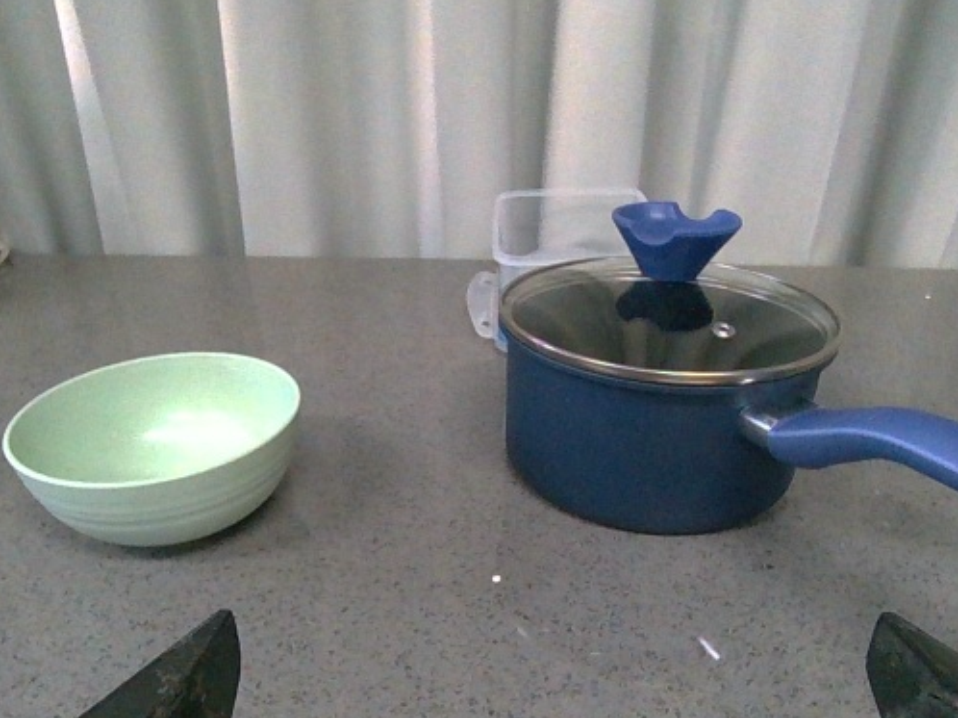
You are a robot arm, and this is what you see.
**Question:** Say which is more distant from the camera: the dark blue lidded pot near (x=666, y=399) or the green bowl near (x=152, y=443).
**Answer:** The green bowl lies farther out.

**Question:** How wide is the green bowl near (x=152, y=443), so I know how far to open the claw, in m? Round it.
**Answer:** 0.12 m wide.

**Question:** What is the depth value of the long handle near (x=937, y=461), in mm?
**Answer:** I'd estimate 264 mm.

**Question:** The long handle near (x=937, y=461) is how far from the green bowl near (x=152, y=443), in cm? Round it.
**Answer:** It comes to 38 cm.

